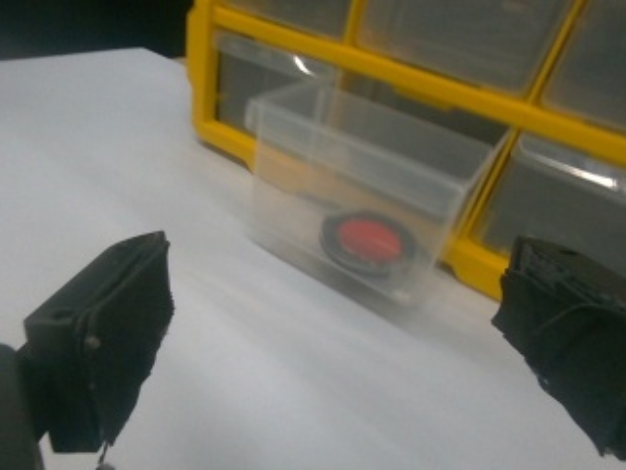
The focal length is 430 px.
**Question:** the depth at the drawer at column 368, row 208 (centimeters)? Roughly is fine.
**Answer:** 22 centimeters

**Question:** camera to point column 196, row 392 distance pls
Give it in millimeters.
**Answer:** 194 millimeters

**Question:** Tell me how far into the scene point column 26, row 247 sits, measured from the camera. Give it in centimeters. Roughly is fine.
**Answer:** 25 centimeters

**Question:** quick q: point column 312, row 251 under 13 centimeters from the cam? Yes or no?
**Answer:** no

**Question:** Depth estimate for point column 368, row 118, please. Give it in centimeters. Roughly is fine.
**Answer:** 27 centimeters

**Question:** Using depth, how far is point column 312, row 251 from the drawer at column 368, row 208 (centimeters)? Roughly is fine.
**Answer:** 5 centimeters

